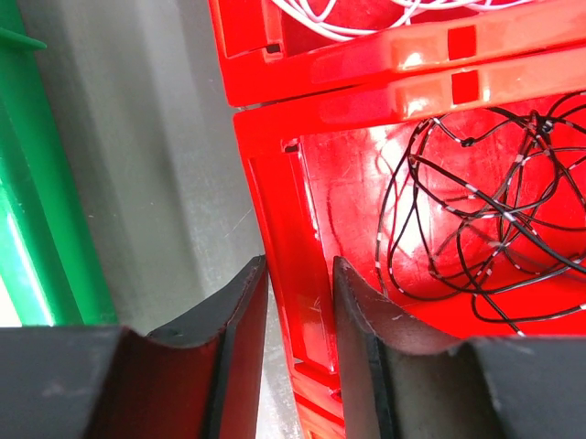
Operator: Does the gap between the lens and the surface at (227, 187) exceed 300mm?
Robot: No.
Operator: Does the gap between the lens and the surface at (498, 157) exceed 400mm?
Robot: No.
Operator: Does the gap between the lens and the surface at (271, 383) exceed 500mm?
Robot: No.
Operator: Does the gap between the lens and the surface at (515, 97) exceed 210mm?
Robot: No.
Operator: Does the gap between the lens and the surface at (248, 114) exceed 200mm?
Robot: No.
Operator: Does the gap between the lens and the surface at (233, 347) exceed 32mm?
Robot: Yes.
